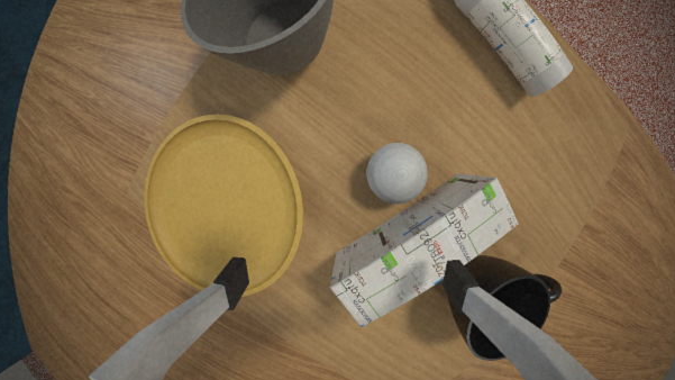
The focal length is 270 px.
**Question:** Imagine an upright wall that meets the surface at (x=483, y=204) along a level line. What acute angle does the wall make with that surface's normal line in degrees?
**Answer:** 0

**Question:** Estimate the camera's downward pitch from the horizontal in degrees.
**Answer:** 83

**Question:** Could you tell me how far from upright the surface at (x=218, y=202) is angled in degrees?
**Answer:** 90

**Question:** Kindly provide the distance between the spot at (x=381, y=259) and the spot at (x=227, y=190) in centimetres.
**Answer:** 13.9

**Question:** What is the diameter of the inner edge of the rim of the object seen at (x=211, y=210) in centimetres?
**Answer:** 14.7

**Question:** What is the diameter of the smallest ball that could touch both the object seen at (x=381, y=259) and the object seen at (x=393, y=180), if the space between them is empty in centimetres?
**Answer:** 0.8

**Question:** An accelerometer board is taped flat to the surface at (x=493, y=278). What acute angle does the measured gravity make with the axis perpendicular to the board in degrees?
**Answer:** 89

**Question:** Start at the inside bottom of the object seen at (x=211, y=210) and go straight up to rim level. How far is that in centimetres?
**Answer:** 1.0

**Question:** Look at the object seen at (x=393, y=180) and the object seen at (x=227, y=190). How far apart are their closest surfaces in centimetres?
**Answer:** 5.0

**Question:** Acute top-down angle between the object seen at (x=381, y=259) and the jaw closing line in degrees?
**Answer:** 34

